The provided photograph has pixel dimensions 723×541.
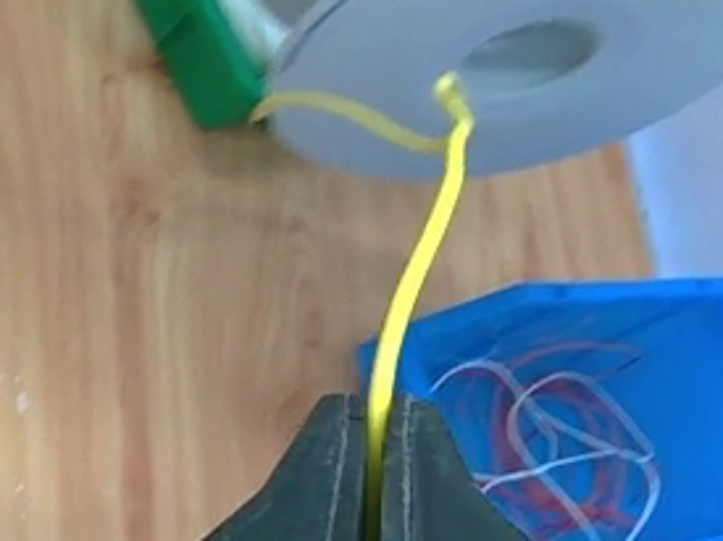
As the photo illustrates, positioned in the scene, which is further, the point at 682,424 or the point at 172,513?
the point at 682,424

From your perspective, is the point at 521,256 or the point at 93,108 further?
the point at 521,256

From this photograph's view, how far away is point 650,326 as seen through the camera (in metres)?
0.694

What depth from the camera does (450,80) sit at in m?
0.423

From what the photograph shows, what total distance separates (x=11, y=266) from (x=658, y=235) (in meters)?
0.535

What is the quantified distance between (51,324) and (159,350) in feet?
0.182

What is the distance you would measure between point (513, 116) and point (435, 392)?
22.4 centimetres

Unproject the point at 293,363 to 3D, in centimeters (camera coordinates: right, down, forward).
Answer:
(-3.6, 4.9, 59.2)

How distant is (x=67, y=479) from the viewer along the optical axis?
485mm

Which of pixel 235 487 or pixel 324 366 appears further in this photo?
pixel 324 366

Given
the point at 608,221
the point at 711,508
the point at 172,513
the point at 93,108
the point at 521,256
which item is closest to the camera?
the point at 172,513

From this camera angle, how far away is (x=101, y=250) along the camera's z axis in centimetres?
54.3

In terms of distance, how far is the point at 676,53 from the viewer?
43.4 cm

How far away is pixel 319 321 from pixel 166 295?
0.093 metres

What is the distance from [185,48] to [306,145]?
17.4 centimetres

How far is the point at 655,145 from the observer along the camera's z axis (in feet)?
2.961

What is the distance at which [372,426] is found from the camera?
13.1 centimetres

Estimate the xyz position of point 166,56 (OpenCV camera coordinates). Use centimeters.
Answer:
(-10.4, -11.5, 60.9)

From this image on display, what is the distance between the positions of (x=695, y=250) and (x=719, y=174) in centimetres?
6.0

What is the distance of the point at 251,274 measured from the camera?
0.597m

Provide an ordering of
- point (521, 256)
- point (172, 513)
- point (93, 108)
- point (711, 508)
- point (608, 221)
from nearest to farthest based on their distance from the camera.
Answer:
1. point (172, 513)
2. point (93, 108)
3. point (711, 508)
4. point (521, 256)
5. point (608, 221)

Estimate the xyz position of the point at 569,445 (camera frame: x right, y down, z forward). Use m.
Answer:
(0.128, 0.108, 0.694)

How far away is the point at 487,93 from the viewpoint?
0.444 metres
